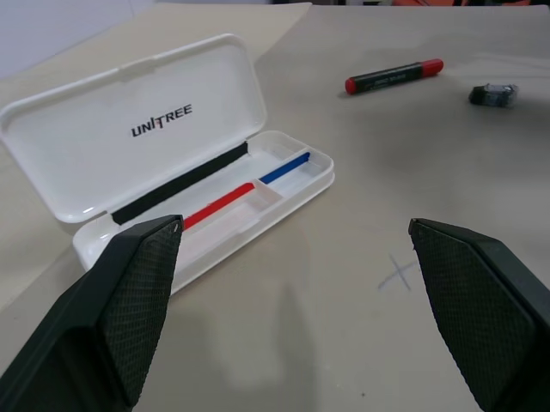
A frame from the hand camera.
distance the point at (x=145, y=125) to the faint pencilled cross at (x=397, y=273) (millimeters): 196
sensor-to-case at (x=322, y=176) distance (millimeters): 247
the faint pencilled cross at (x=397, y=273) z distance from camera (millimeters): 200
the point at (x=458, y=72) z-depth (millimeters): 390
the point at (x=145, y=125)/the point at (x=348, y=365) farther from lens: point at (x=145, y=125)
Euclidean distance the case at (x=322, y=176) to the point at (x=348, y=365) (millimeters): 129
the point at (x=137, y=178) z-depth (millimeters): 254
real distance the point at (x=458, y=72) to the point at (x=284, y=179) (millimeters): 275
